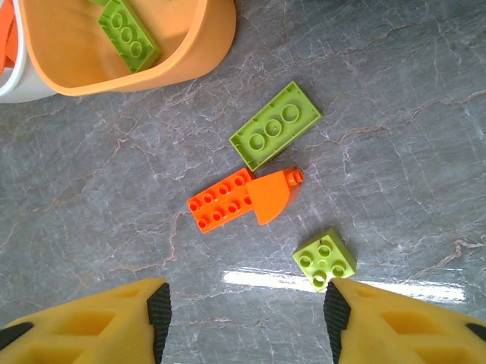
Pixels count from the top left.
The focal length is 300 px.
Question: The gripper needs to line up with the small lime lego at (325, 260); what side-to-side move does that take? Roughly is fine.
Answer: Something like 2 inches to the right.

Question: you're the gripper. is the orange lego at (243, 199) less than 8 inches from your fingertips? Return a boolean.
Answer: True

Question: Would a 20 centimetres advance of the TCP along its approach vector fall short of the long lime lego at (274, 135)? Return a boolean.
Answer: False

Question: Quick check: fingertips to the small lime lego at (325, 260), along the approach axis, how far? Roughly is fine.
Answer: 4 inches along the approach axis.

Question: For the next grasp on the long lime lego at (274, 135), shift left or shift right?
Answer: right

